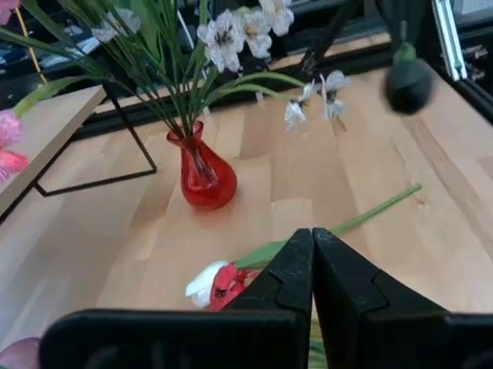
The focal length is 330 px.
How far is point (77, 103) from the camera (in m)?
0.40
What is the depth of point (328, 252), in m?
0.08
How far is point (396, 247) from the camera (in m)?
0.31
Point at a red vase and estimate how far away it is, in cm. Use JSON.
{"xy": [207, 172], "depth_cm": 39.5}
